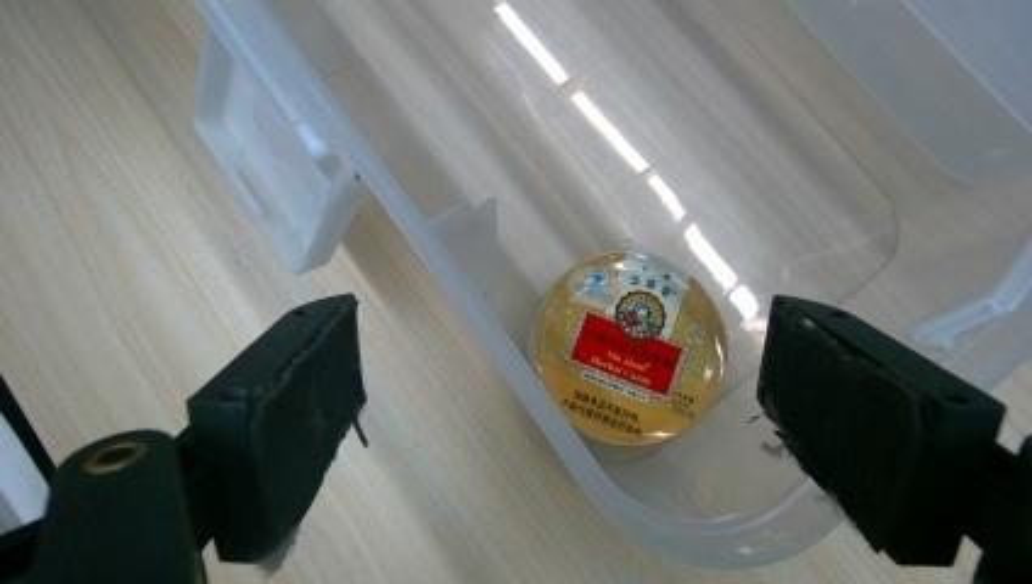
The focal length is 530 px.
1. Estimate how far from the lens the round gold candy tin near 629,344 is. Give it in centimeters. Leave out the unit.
18.8
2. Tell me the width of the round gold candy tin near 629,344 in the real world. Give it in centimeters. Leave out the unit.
6.7
